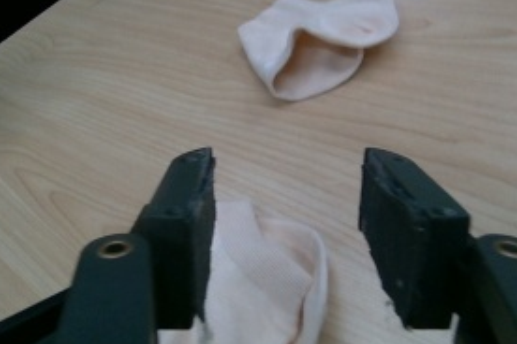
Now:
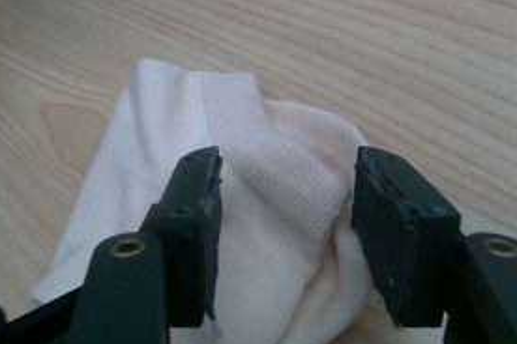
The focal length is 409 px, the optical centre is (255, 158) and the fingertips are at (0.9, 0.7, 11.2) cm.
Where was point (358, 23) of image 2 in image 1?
[324, 154]
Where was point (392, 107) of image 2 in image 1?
[347, 216]
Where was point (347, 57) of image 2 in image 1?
[317, 180]
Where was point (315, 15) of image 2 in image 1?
[294, 150]
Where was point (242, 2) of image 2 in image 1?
[242, 142]
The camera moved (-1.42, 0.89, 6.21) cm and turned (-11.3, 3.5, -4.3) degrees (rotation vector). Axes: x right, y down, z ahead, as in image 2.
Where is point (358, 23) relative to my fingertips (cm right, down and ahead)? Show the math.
Same point in image 1: (324, 154)
Lens distortion: small
With the camera's turn undone = (324, 154) rotated by (11.3, -3.5, 4.3) degrees = (303, 77)
Shift in x = 303 - 358 = -55 px
Pixels from centre = 303 - 255 = 48 px
Depth = (focal length * move right - pixels from centre * move ahead) / shift = (409 * (-1.42) - 48 * 6.21) / (-55) = (-580.78 - 298.08) / (-55) = -878.86 / (-55) = 16.0 cm
Right of the camera = (x - centre x) * depth / focal length = (358 - 255) * 16.0 / 409 = 4.0 cm
Down from the camera = (y - centre y) * depth / focal length = (23 - 158) * 16.0 / 409 = -5.3 cm
Offset = (right, down, depth) - fingertips = (4.0, -5.3, 16.0) - (0.9, 0.7, 11.2) = (3.1, -6.0, 4.8) cm
If I closed now, would that point be between the fingertips? no
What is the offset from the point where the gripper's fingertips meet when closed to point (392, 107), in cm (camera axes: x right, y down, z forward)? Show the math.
Same point in image 1: (347, 216)
Lens distortion: small
With the camera's turn undone = (347, 216) rotated by (11.3, -3.5, 4.3) degrees = (319, 140)
Shift in x = 319 - 392 = -73 px
Pixels from centre = 319 - 255 = 64 px
Depth = (focal length * move right - pixels from centre * move ahead) / shift = (409 * (-1.42) - 64 * 6.21) / (-73) = (-580.78 - 397.44) / (-73) = -978.22 / (-73) = 13.4 cm
Right of the camera = (x - centre x) * depth / focal length = (392 - 255) * 13.4 / 409 = 4.5 cm
Down from the camera = (y - centre y) * depth / focal length = (107 - 158) * 13.4 / 409 = -1.7 cm
Offset = (right, down, depth) - fingertips = (4.5, -1.7, 13.4) - (0.9, 0.7, 11.2) = (3.6, -2.4, 2.2) cm
If I closed now, would that point be between the fingertips? no
